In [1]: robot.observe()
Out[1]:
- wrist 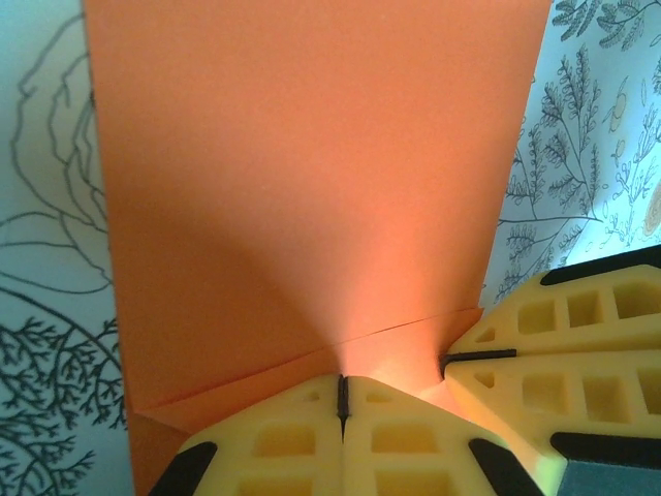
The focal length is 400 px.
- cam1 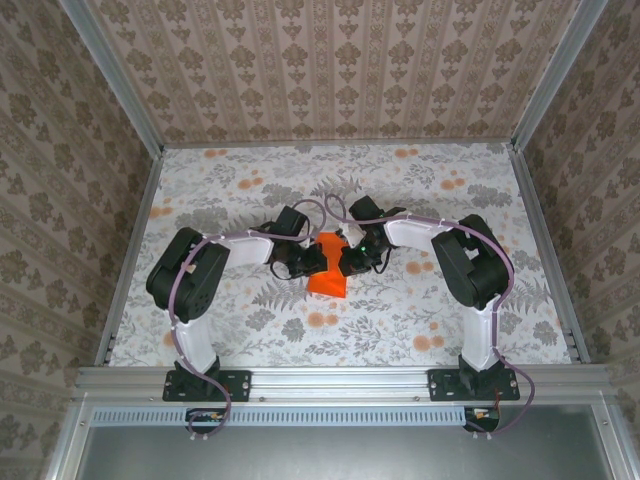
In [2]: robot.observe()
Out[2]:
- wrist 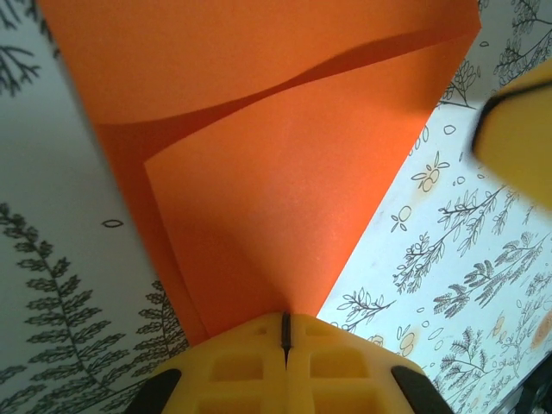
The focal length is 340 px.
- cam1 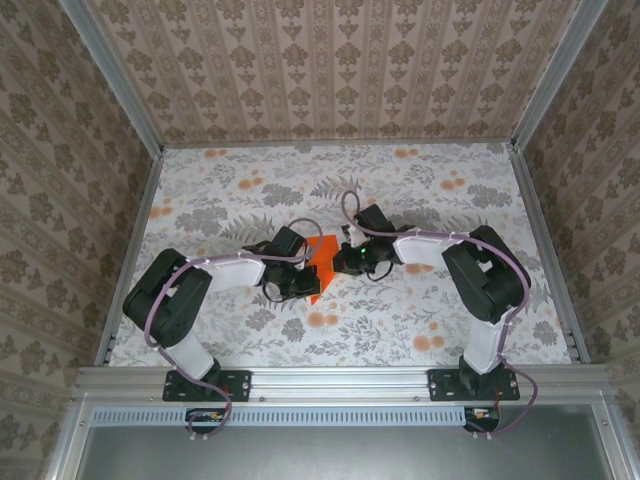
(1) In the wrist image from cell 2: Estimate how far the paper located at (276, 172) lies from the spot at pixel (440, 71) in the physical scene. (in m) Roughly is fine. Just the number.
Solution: 0.06
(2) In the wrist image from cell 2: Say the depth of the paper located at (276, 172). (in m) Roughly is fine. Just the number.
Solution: 0.07
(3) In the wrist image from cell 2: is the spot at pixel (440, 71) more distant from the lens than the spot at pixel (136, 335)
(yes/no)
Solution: Yes.
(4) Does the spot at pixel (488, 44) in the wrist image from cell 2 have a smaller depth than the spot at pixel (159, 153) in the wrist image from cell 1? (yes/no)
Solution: No.
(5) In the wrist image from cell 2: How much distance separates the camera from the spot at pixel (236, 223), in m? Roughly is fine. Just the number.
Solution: 0.07
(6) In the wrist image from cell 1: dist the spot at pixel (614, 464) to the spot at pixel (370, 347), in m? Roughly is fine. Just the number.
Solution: 0.05
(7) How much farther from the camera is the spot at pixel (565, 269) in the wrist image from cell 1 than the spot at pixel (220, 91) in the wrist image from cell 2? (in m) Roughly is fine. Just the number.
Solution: 0.05
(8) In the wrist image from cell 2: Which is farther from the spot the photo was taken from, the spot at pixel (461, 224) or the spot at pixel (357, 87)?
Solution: spot at pixel (461, 224)
